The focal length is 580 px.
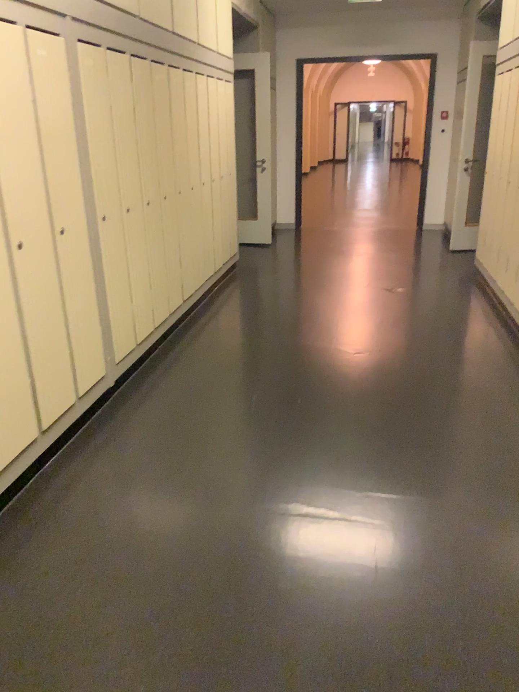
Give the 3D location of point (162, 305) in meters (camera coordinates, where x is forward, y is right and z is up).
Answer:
(3.86, -0.64, 0.22)

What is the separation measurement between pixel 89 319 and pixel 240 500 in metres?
1.18

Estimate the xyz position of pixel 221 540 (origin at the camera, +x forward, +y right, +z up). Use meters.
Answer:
(2.06, -0.13, -0.72)

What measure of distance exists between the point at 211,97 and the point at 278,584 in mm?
4082

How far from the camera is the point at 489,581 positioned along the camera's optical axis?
6.08 feet

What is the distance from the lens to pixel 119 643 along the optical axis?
1.65m

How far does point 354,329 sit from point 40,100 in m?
2.53

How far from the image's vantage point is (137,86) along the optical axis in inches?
129

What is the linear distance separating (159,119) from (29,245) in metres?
1.72

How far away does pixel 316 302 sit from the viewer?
15.6ft

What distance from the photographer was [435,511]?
7.21ft

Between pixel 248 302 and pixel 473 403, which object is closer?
pixel 473 403

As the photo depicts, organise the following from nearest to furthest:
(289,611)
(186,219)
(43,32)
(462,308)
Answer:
(289,611) < (43,32) < (186,219) < (462,308)

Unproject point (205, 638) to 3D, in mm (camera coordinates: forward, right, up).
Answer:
(1666, -153, -864)

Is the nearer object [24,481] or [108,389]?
[24,481]

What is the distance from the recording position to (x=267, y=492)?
92.1 inches

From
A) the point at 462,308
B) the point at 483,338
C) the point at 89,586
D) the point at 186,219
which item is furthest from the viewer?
the point at 462,308

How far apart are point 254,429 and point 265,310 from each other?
1.89m

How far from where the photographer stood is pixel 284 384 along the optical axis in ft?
10.8

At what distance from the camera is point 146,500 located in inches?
90.6

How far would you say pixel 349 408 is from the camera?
9.82 ft

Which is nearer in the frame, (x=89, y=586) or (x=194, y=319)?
(x=89, y=586)

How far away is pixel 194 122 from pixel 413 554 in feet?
11.5
